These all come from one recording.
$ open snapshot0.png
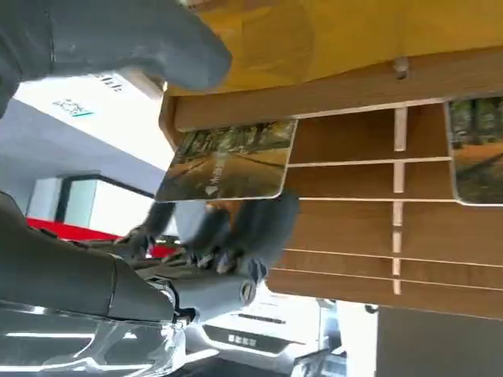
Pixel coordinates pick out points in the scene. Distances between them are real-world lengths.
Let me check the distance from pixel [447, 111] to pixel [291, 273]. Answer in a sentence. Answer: Going straight from pixel [447, 111] to pixel [291, 273] covers 6.3 inches.
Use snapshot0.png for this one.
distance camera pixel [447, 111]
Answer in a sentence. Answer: The depth at pixel [447, 111] is 4.5 inches.
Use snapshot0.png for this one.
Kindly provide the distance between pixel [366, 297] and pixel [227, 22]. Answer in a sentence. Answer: A straight line from pixel [366, 297] to pixel [227, 22] would be 7.5 inches long.
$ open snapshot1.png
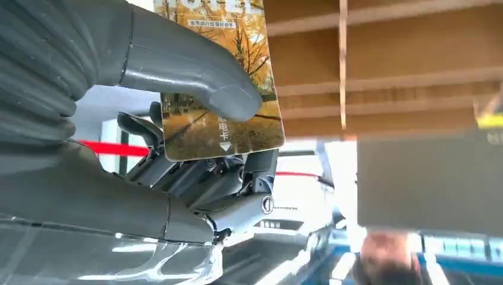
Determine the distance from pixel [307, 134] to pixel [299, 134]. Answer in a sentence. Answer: The direct distance between pixel [307, 134] and pixel [299, 134] works out to 0.3 inches.
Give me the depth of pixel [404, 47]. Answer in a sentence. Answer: In this image, the depth of pixel [404, 47] is roughly 7.0 inches.
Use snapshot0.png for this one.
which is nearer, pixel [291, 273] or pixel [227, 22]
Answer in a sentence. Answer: Between pixel [291, 273] and pixel [227, 22], the lens is nearest to pixel [227, 22].
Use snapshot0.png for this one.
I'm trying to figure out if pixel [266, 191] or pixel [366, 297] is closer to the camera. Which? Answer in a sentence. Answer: Between pixel [266, 191] and pixel [366, 297], the one closer to the camera is pixel [266, 191].
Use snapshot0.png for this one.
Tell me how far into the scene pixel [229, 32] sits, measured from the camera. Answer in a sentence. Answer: Pixel [229, 32] sits 6.1 inches from the camera.
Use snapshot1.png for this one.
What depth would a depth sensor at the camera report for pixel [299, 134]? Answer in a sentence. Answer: Seen from the camera, pixel [299, 134] lies at a depth of 9.9 inches.
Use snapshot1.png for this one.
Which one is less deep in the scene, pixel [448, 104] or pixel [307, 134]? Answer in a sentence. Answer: Of pixel [448, 104] and pixel [307, 134], nearest the camera position is pixel [448, 104].
